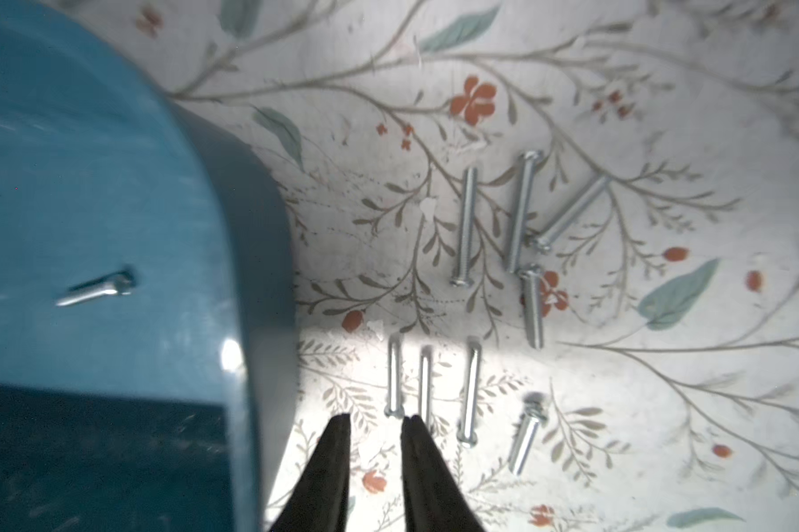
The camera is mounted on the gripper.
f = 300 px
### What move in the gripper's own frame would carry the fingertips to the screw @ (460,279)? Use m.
Right by 0.030 m; up by 0.030 m; forward by 0.039 m.

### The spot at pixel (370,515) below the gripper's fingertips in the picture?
Yes.

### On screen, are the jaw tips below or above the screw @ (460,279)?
Below.

